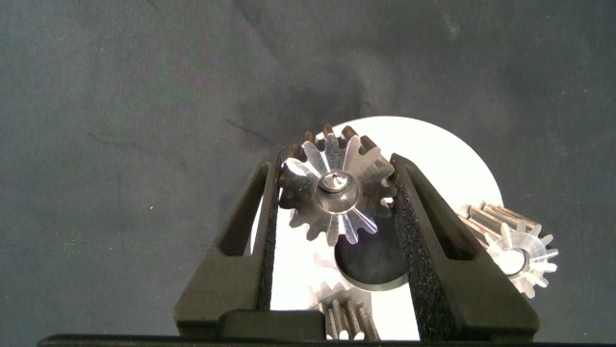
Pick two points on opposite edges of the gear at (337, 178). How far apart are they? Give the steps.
Actual size ≈ 3.8 cm
Edges: (337, 138), (337, 240)
Apparent size = 240 − 138 = 102 px
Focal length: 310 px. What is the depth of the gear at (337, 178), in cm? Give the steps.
Distance = focal length × actual size ÷ apparent size = 310 × 3.8 ÷ 102 = 11.5 cm
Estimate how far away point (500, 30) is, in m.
0.16
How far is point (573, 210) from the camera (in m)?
0.18
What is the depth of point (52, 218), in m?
0.16
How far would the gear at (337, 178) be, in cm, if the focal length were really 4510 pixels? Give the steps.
Distance = focal length × actual size ÷ apparent size = 4510 × 3.8 ÷ 102 = 168.0 cm
